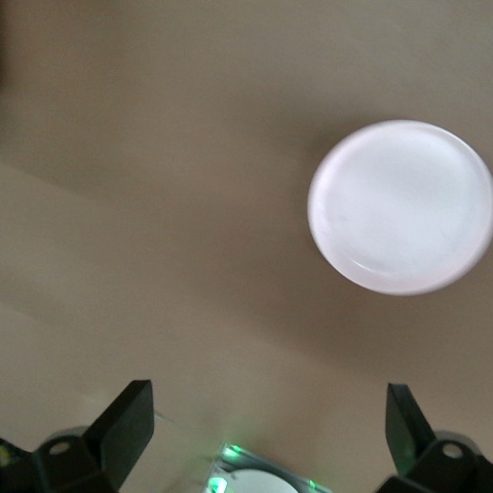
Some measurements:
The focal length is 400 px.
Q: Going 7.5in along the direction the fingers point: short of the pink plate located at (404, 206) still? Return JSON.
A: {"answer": true}
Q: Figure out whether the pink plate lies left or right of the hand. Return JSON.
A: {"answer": "right"}
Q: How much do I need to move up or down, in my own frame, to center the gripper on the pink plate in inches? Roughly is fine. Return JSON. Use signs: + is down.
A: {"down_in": -3}
